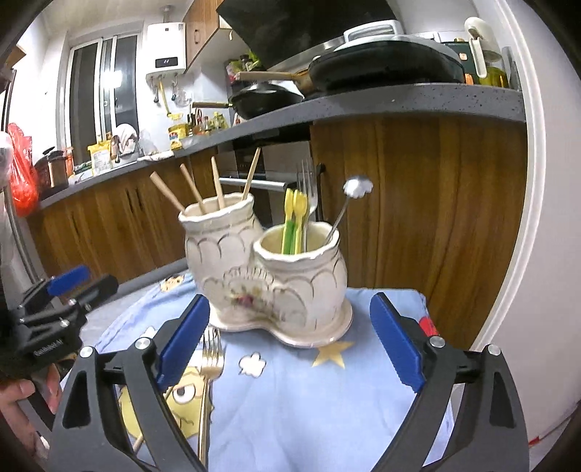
1. Which is at a greater distance from the camera, the point at pixel <210, 367> or the blue cloth at pixel <326, 399>?
point at pixel <210, 367>
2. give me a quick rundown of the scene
It's a kitchen with wood-fronted cabinets and a dark curved countertop holding pans, bottles and other kitchen items. In front, a white two-part ceramic crock full of utensils stands on a blue patterned cloth, with a fork lying next to it. Black gripper fingers come in from the bottom, and a hand is visible at the left edge near some black equipment.
3. In this picture, how far from the camera is the spot at pixel <307, 377>? Measure in cm. Round it. Leave out the unit.
19
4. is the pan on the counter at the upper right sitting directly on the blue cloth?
No, it's up on the counter.
5. Give the 3D distance separating the double ceramic holder at pixel <268, 275> and the spot at pixel <432, 371>. Measure in cm. Round it. Leave out the unit.
15
6. Depth of the double ceramic holder at pixel <268, 275> from the viewer? Measure in cm. Round it. Leave out the unit.
19
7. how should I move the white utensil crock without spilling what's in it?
Take the loose utensils out first, then grip it firmly around the body and keep it upright as you lift.
